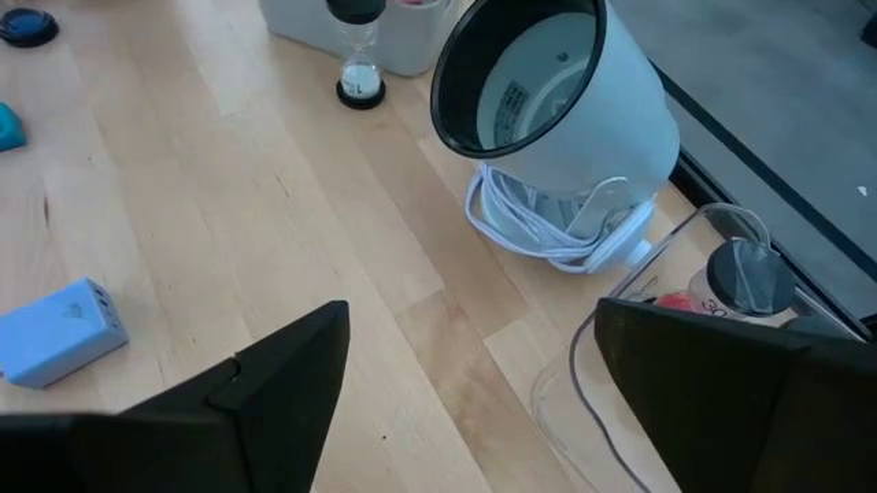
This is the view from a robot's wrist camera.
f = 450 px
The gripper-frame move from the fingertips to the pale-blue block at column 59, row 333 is 24.1 cm to the left, 9.0 cm down and 13.9 cm forward.
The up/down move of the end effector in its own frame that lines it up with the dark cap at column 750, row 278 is 5.0 cm down.
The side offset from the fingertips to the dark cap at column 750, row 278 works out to 16.6 cm to the right.
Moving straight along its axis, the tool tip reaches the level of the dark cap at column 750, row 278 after 13.2 cm.
